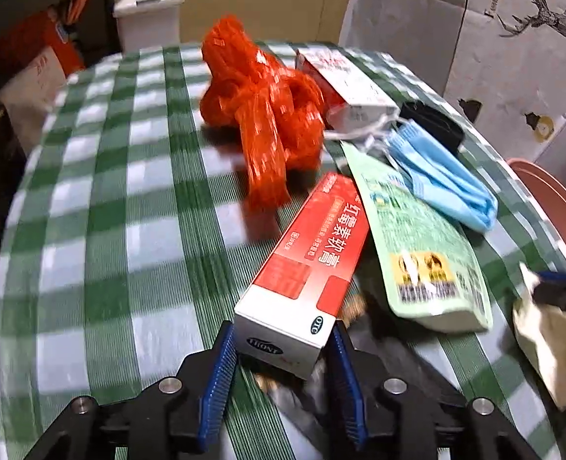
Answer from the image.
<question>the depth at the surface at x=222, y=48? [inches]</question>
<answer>6.7 inches</answer>
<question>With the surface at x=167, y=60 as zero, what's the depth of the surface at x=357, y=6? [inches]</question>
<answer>19.8 inches</answer>
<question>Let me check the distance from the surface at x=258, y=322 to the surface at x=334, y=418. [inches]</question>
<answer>2.3 inches</answer>
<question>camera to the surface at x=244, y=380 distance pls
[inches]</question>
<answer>4.7 inches</answer>
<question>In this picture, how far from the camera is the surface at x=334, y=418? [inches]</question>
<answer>4.3 inches</answer>
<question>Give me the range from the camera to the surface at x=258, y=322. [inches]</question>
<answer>3.9 inches</answer>
